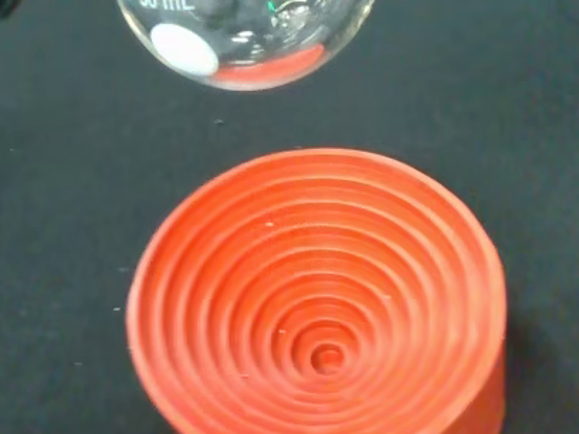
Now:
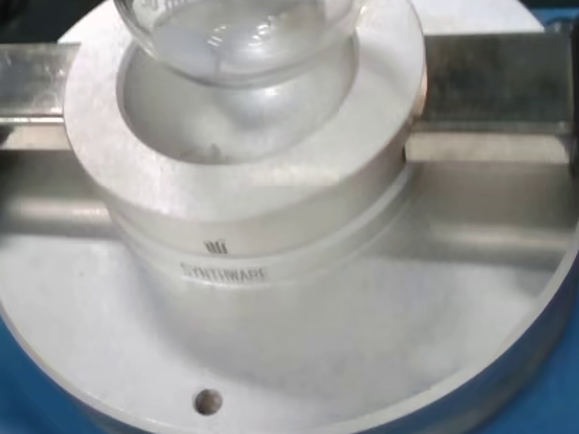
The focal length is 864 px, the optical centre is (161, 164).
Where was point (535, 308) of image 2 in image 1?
out of view
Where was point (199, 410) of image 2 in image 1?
out of view
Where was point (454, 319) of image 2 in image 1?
out of view
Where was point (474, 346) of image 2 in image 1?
out of view
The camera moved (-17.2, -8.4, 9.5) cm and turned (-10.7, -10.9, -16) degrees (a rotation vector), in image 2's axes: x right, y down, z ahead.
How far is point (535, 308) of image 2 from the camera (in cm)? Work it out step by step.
In image 1: out of view, so can't triangulate
Estimated depth ≈ 17.3 cm
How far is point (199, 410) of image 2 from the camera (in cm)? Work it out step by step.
In image 1: out of view, so can't triangulate
Estimated depth ≈ 18.1 cm
